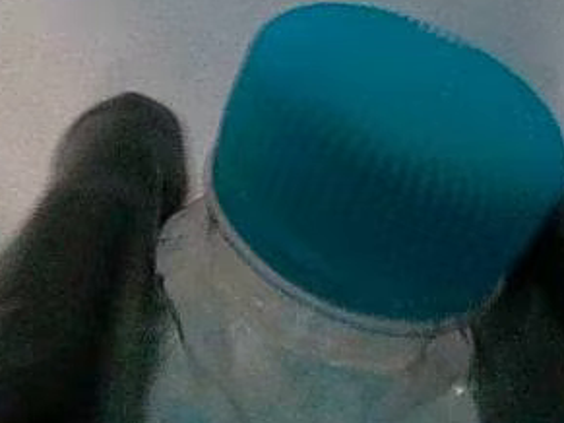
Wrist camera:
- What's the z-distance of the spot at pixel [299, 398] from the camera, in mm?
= 82
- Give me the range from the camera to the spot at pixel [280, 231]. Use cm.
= 7.0
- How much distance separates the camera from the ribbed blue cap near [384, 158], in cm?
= 6.8
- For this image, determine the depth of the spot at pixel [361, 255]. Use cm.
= 7.0
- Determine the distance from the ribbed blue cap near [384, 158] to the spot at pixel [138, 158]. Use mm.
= 24
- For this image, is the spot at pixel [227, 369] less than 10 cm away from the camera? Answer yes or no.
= Yes.
